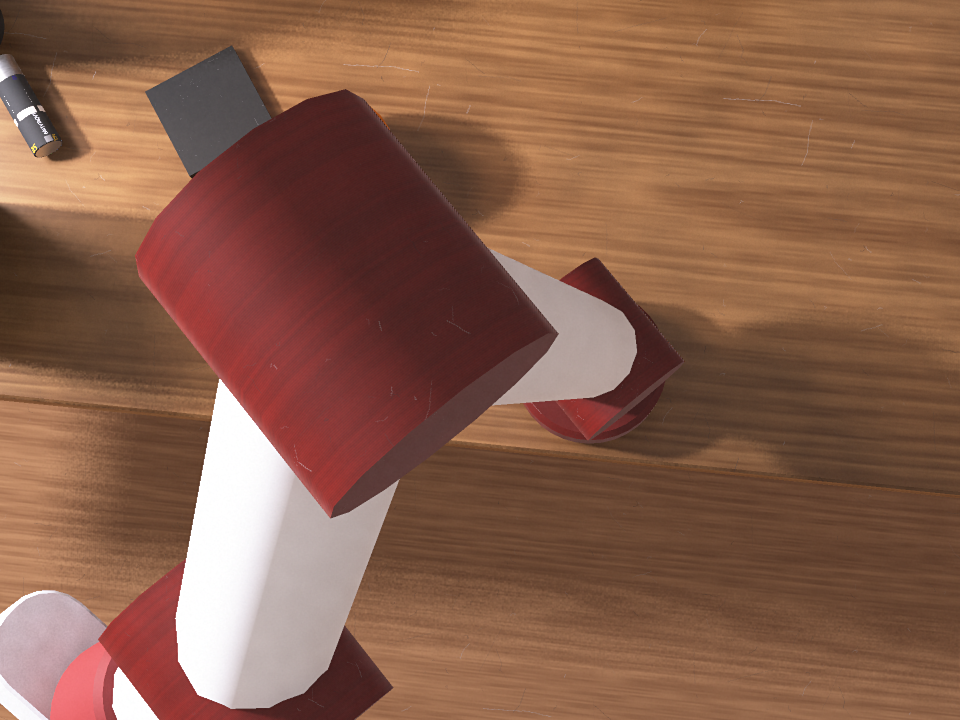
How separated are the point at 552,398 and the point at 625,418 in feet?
0.948

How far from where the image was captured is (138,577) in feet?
6.123

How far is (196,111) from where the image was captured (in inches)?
42.62

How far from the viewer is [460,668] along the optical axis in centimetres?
183.8

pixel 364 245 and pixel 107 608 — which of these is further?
pixel 107 608

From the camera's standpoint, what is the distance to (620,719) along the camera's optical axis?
1.823 metres

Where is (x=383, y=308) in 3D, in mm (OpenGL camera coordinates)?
(-23, 12, -378)

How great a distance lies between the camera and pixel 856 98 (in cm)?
107.4

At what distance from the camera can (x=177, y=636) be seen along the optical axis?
560 mm

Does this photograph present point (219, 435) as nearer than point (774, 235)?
Yes

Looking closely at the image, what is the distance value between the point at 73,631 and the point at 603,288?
37.5cm

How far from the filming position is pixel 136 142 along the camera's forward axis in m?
1.090

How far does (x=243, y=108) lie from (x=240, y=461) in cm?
67.7

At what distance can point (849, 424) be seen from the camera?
41.17 inches

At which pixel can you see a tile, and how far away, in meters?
(208, 108), 1.083 meters

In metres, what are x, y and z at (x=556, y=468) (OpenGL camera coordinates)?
(0.088, -0.125, -1.863)

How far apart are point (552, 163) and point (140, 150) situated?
27.7 centimetres
